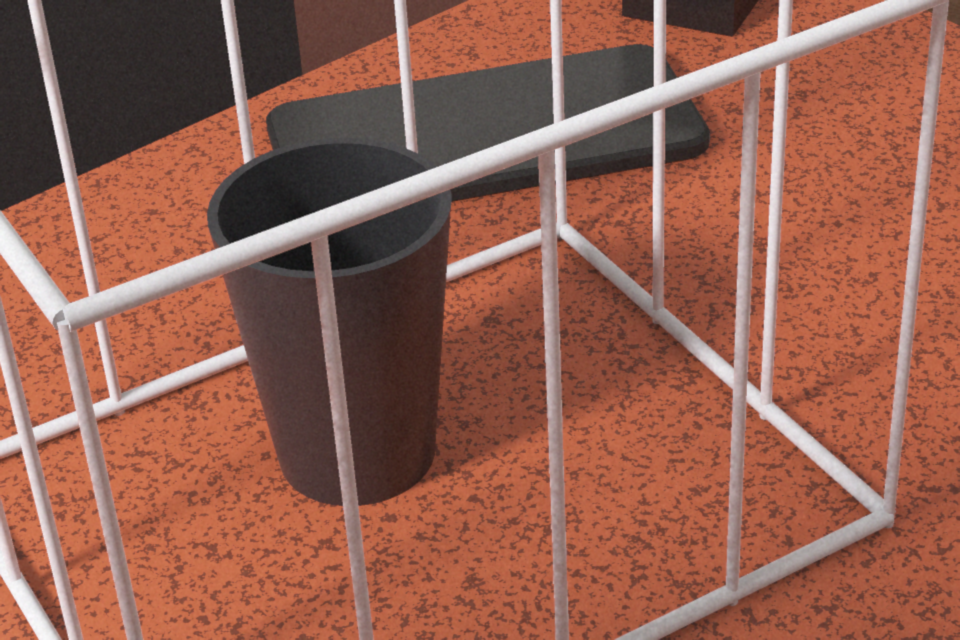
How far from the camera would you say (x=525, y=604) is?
0.57 meters

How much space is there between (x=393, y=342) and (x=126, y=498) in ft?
0.35

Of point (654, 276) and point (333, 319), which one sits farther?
point (654, 276)

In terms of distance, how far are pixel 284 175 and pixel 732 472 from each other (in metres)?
0.16

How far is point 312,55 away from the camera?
224.6 cm

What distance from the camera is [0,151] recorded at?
115.3cm

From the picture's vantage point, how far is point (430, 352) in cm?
58.1

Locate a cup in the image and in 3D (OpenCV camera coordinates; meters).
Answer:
[368,313], at (-0.030, -0.002, 0.551)

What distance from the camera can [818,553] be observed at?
0.57 m

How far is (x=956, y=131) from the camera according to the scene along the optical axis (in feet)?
2.45

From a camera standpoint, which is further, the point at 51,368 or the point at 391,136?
the point at 391,136

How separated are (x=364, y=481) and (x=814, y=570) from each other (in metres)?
0.13

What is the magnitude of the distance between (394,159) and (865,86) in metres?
0.26

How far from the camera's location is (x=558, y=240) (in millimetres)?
705

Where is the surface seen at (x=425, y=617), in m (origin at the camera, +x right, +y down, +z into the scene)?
(-0.015, 0.083, 0.567)

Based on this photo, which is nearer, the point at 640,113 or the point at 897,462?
the point at 640,113

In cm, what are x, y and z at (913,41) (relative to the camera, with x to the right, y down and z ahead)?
(16.9, -10.9, 79.8)

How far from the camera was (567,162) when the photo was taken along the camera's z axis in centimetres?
72.8
